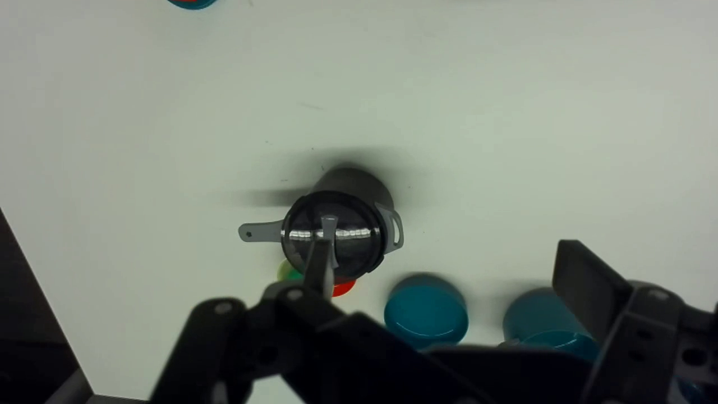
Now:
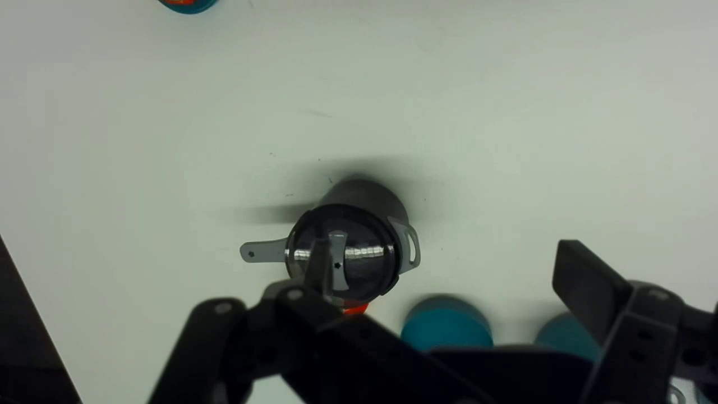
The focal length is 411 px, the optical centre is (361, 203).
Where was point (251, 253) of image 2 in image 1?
[249, 234]
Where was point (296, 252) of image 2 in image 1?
[291, 233]
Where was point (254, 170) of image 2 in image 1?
[252, 157]
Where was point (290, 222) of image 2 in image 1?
[285, 205]
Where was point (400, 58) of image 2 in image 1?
[388, 57]
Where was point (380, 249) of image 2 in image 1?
[367, 231]
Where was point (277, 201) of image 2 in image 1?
[272, 186]
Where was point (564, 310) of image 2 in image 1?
[532, 287]
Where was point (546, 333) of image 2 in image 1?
[515, 307]
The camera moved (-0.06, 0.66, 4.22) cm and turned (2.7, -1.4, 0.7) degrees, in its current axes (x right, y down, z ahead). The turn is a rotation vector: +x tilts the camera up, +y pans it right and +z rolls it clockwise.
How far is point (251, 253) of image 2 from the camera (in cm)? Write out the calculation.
Match in image 1: (249, 234)
Lens distortion: small
With the camera's turn undone = (249, 234) rotated by (-2.7, 1.4, -0.7) degrees = (260, 255)
Shift in x = 260 - 251 = 9 px, too small to triangulate
Depth by eye ~ 46.4 cm
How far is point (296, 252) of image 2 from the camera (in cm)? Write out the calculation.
Match in image 1: (291, 233)
Lens distortion: small
With the camera's turn undone = (291, 233) rotated by (-2.7, 1.4, -0.7) degrees = (301, 253)
Shift in x = 301 - 296 = 5 px, too small to triangulate
Depth by eye ~ 42.4 cm
